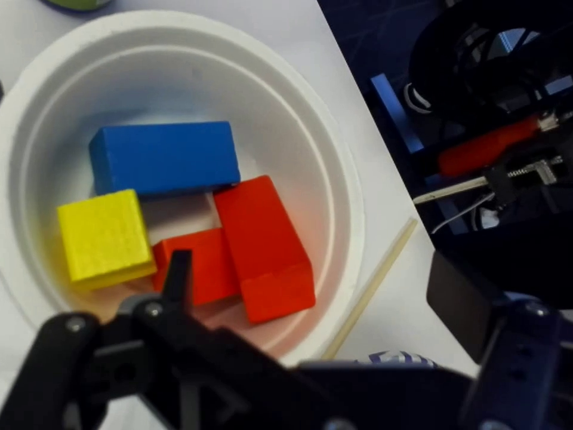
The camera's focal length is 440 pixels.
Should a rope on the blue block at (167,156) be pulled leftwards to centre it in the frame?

No.

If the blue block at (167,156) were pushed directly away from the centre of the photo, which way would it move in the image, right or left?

Left.

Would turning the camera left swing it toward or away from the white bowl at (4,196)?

Toward.

